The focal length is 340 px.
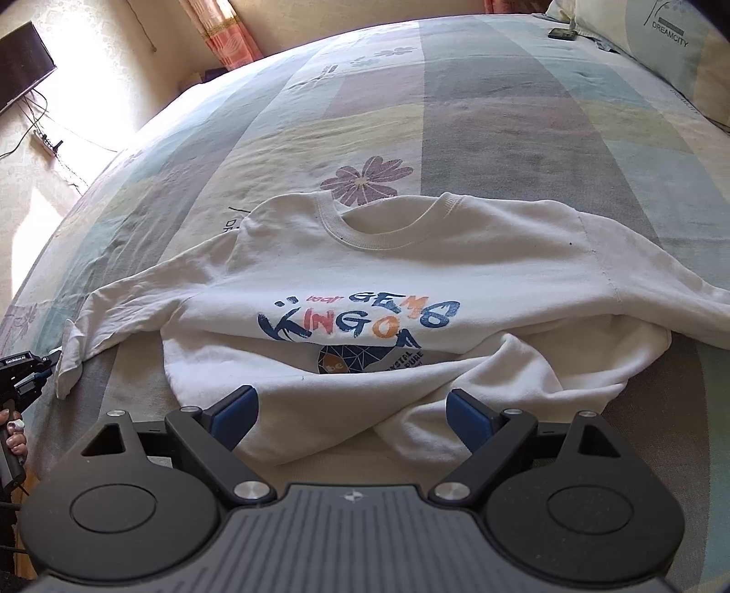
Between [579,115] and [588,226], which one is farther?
[579,115]

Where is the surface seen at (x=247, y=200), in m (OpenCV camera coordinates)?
(-0.141, -0.152, 0.423)

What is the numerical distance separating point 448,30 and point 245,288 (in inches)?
40.09

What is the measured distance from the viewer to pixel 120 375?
12.61 inches

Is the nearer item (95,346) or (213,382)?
(213,382)

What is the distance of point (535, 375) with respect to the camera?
0.159m

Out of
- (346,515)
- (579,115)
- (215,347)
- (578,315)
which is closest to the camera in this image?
(346,515)

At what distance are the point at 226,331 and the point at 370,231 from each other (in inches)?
6.15

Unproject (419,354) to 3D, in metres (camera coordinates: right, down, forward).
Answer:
(0.043, 0.026, 0.214)

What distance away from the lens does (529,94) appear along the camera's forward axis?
387 millimetres

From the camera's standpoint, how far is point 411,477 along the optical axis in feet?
0.600

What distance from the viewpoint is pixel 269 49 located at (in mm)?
1865

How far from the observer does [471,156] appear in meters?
0.336

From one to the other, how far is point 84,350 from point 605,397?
0.567 metres

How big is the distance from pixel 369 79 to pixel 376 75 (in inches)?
0.90

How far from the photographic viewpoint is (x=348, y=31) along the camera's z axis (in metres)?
1.702

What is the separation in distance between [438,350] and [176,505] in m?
0.170

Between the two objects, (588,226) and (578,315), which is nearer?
(578,315)

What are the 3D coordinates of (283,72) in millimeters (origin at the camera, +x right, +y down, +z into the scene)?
(-210, -723, 818)

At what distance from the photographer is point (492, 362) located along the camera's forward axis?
0.166 m

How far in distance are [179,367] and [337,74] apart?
0.697 meters

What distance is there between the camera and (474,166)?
0.327 meters

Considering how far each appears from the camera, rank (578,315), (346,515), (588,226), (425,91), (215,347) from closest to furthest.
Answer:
(346,515) → (578,315) → (588,226) → (215,347) → (425,91)
